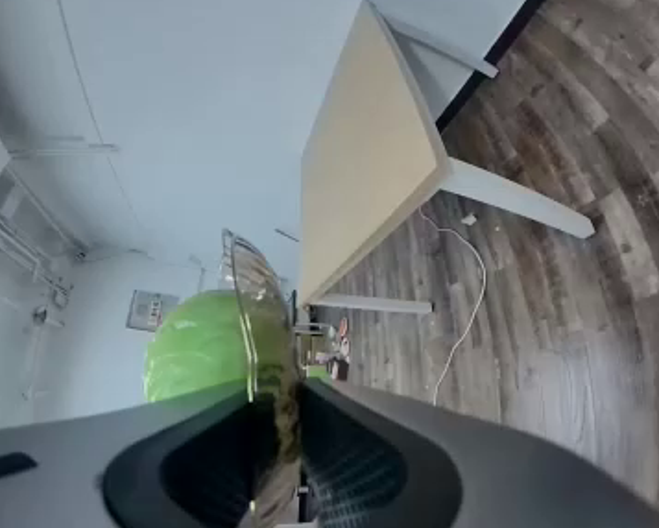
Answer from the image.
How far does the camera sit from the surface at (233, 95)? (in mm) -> Approx. 1256 mm.
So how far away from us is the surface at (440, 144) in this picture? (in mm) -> Approx. 511 mm.
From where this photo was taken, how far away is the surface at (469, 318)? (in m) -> Approx. 1.255 m.
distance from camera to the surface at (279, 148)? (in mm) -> Approx. 1643 mm.
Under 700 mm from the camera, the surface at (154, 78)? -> No.
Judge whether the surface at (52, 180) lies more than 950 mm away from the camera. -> Yes.
